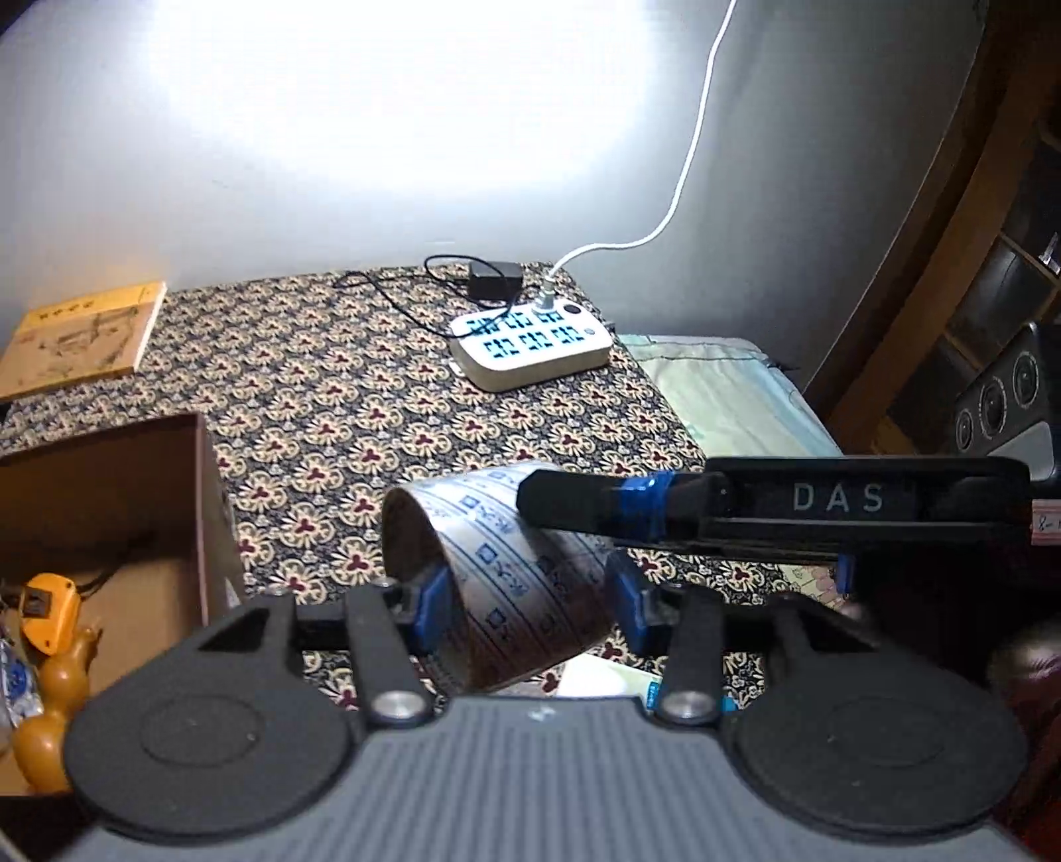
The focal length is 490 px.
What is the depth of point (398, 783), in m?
0.045
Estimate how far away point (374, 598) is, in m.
0.093
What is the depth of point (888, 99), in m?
0.646
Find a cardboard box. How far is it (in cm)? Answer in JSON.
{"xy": [152, 498], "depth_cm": 26.3}
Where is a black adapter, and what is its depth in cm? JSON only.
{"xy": [502, 286], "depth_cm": 58.5}
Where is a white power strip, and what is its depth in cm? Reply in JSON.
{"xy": [532, 345], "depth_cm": 49.7}
